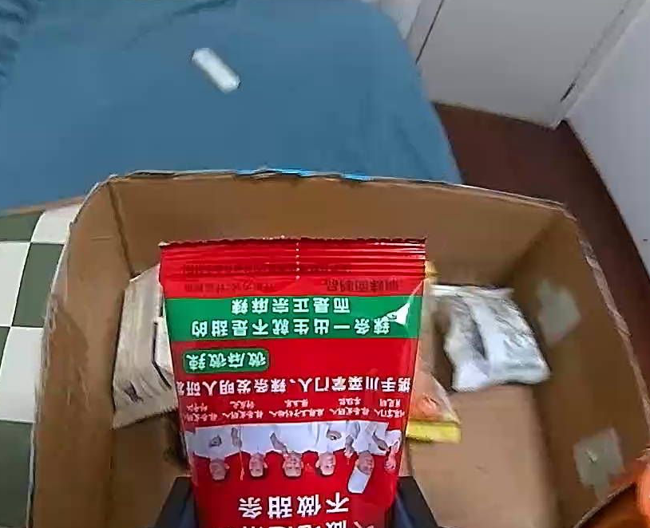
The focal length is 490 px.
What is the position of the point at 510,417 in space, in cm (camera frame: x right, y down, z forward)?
(14.4, 11.1, 34.3)

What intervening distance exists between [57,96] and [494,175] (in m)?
1.544

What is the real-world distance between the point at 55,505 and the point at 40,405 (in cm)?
4.8

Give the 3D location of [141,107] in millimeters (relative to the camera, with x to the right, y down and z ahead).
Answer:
(-378, -348, 963)

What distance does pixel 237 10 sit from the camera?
1235 mm

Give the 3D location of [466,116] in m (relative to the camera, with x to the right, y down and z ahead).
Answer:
(0.616, -0.664, 2.032)

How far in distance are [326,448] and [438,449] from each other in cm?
24.7

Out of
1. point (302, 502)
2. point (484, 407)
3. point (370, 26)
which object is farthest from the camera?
point (370, 26)

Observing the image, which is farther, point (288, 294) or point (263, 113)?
point (263, 113)

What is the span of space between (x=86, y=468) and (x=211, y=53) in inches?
42.84

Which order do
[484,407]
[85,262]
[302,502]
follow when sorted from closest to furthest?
[302,502]
[85,262]
[484,407]

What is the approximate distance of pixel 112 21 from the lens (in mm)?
1116

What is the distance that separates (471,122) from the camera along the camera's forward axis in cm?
201.3

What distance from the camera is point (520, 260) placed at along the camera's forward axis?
1.283 feet

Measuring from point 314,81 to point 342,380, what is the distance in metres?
1.108

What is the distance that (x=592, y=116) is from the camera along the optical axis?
6.490 ft

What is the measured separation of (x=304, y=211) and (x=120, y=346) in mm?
150

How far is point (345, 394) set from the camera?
104 mm

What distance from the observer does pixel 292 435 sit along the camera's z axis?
101mm

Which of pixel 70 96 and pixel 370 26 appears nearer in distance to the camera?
pixel 70 96

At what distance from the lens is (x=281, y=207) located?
1.064 feet

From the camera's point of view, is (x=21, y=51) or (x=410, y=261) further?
(x=21, y=51)

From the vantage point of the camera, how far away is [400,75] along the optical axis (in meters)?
1.197
